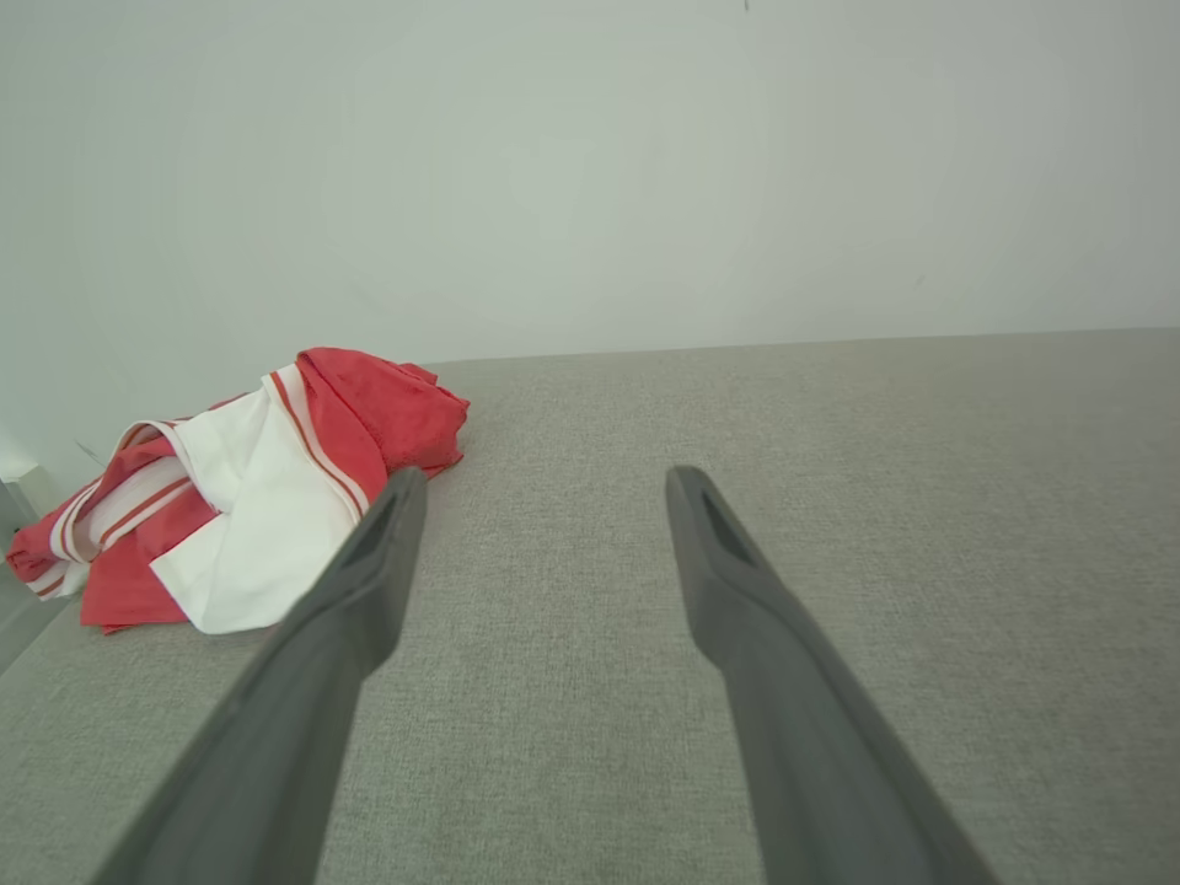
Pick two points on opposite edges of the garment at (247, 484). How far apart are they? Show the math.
Actual size ≈ 19.7 cm
Opposite edges: (92, 624), (385, 361)
Apparent size = √((385 − 92)² + (624 − 361)²) = 394 px
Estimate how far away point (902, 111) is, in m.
0.526
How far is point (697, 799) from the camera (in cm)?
18.9
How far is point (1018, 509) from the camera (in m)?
0.264
